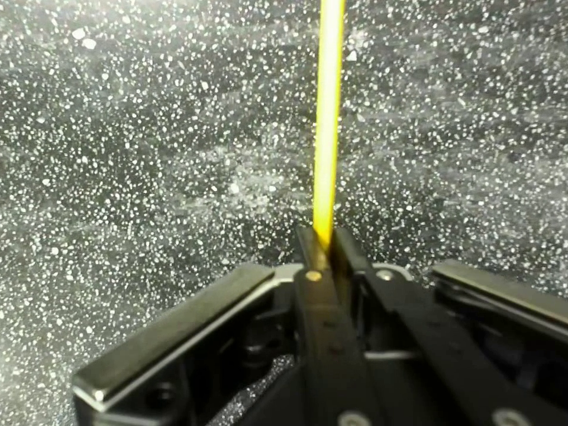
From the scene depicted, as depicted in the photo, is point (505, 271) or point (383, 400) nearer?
point (383, 400)

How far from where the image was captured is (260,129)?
243 millimetres

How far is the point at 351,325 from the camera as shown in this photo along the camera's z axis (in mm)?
100

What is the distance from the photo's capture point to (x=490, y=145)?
0.837 ft

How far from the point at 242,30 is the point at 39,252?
175mm

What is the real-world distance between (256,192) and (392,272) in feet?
0.429

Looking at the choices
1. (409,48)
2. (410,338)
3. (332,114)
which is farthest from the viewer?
(409,48)

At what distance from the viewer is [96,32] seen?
0.734 feet

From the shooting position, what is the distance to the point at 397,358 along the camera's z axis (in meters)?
0.100

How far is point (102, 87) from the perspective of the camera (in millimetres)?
231

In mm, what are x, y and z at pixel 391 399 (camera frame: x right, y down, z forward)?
(18, 32, 75)

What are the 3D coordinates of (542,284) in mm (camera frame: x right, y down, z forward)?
(159, 45, 281)

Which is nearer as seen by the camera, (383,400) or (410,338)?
(383,400)

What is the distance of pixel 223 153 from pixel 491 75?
15.2 cm

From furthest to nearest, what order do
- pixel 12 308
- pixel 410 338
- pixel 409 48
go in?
1. pixel 12 308
2. pixel 409 48
3. pixel 410 338

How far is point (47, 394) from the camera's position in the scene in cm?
27.9

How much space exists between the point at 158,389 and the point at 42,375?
0.244m

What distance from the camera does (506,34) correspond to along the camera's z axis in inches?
9.46

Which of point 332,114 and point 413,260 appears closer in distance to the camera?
point 332,114

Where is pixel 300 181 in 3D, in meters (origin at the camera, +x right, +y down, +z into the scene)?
(0.009, -0.018, 0.252)

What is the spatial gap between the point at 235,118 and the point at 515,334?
17.5 cm

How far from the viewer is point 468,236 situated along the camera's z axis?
269mm

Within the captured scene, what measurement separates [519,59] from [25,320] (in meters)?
0.327
